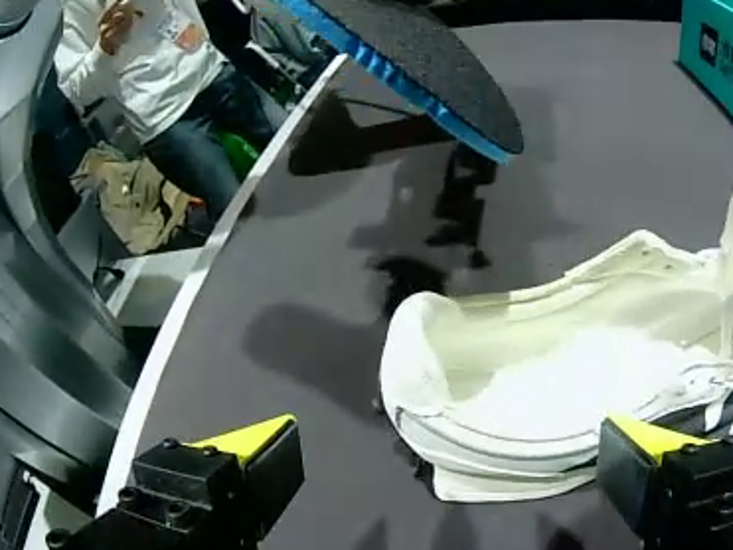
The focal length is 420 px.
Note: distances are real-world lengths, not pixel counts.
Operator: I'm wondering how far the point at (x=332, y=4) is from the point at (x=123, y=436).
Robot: Approximately 39.2cm.
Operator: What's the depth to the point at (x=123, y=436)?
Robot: Its depth is about 32.9cm.
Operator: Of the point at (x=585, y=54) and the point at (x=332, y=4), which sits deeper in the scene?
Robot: Farther: the point at (x=585, y=54)
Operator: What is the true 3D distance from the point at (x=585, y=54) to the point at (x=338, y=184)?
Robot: Roughly 46.8cm.
